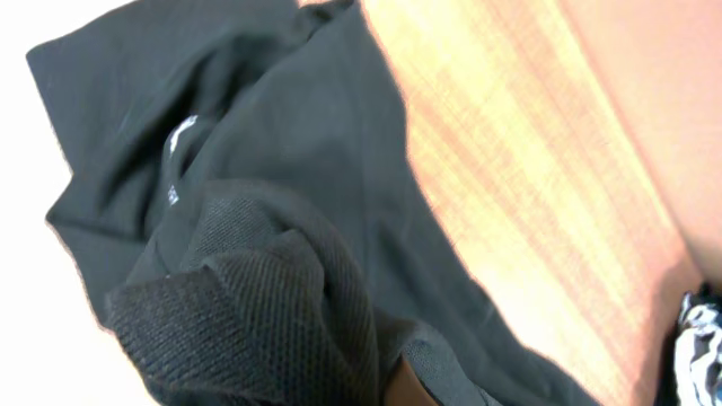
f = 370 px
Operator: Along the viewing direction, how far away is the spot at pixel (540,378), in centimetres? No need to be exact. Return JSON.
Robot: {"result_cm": 35}
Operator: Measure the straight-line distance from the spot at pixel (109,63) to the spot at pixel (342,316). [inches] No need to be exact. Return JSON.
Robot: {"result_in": 8}
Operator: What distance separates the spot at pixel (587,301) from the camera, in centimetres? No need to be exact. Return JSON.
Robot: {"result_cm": 41}
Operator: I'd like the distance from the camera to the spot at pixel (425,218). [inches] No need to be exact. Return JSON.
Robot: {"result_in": 12}
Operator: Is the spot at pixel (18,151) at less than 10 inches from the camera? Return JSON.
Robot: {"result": true}
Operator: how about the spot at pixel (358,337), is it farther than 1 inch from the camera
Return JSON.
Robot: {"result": true}
